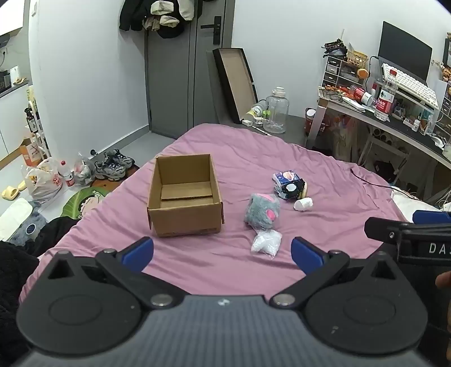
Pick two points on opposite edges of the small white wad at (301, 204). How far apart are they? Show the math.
Actual size ≈ 5.4 cm
Edge pixels: (293, 207), (313, 202)
Apparent size = √((313 - 293)² + (207 - 202)²) = 21 px
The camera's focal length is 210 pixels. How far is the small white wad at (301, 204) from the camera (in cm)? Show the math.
Distance from the camera = focal length × actual size / apparent size = 210 × 5.4 / 21 = 54.0 cm
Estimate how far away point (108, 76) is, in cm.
123.9
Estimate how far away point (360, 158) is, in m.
1.012
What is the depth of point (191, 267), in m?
0.410
